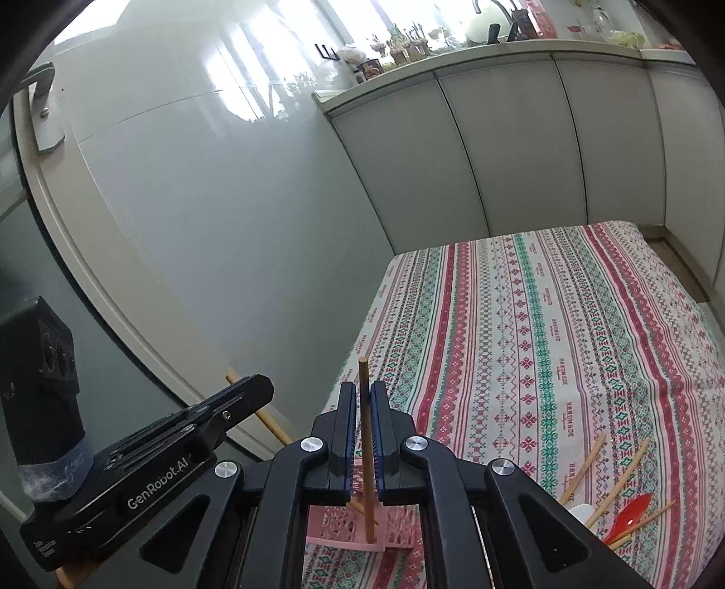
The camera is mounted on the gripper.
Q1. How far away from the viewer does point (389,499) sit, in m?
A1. 0.067 metres

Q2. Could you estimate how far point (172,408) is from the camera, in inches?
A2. 10.4 inches

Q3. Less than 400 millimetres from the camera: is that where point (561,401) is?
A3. Yes

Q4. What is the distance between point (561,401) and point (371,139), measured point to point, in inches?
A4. 36.8 inches

